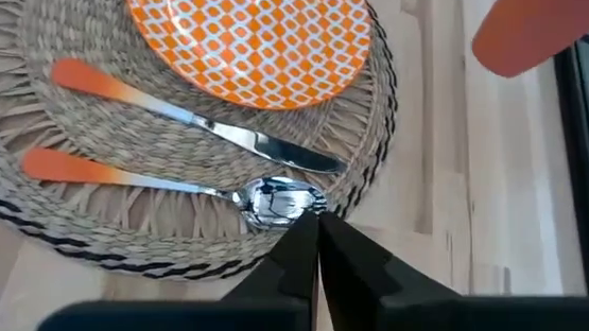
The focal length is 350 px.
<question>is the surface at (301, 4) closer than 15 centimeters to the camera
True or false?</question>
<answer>false</answer>
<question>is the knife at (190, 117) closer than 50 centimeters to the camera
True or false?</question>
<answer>true</answer>
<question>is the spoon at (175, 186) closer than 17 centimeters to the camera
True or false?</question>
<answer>false</answer>
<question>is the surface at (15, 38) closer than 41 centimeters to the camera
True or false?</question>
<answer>true</answer>
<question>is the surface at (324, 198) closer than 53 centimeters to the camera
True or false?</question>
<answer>true</answer>
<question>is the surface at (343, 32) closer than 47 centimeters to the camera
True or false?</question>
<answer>true</answer>
